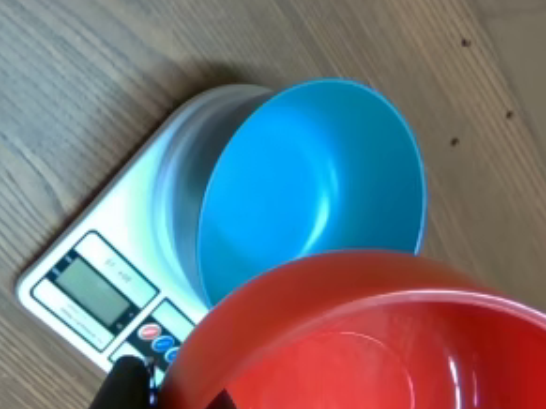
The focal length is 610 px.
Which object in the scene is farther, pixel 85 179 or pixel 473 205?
pixel 473 205

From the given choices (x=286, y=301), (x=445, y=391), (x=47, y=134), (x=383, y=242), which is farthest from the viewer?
(x=383, y=242)

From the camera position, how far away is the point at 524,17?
548mm

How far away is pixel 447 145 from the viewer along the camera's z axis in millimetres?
577

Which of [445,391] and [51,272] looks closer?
[445,391]

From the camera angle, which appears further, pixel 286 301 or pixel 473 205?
pixel 473 205

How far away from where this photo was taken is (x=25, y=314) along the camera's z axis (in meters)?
0.36

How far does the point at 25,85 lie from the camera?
1.113 ft

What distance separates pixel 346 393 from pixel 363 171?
312mm

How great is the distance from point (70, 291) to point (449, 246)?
375 mm

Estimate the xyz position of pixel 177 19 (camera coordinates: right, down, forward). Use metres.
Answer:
(-0.063, -0.121, 0.391)

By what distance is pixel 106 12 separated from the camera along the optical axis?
1.185 ft

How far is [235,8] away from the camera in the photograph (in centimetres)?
41.7

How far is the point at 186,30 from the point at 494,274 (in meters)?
0.42

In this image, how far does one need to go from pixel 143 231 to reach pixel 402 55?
27.4 cm

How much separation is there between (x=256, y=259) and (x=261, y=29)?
163 millimetres

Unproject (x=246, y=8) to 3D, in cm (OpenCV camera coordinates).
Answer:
(-1.9, -13.7, 42.2)

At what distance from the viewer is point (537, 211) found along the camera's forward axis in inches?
26.84

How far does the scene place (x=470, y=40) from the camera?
570 millimetres

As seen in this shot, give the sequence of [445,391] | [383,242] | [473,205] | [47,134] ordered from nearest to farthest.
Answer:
[445,391] → [47,134] → [383,242] → [473,205]

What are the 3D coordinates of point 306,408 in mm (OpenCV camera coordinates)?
(6, 37, 115)

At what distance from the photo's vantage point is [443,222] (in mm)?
593

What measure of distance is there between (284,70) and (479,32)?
0.22 m
